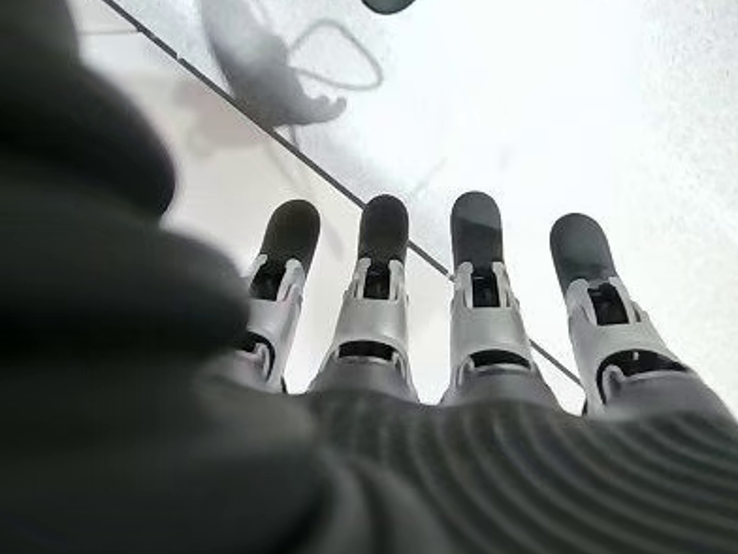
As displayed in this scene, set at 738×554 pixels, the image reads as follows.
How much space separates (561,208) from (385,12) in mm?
270

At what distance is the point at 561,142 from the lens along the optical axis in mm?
558

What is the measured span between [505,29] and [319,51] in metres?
0.183

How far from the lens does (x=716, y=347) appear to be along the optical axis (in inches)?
24.98

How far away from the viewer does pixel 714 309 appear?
0.617 m

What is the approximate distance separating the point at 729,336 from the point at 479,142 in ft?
1.179

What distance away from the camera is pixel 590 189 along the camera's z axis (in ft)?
1.886

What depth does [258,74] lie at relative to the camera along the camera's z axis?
21.65 inches

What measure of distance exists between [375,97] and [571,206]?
23.5 cm

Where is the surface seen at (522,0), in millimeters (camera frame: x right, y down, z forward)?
(146, -263, 508)

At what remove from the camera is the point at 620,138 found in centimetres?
55.2

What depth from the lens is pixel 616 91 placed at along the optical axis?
0.534 meters

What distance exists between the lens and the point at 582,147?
55.9 centimetres

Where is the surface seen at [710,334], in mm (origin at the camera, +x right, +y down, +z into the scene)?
(382, 63, 628)

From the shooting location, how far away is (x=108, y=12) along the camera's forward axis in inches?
17.91

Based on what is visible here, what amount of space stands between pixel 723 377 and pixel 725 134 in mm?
281

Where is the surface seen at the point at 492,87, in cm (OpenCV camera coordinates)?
(12.3, -18.9, 54.2)

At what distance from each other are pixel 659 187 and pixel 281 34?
0.415 metres
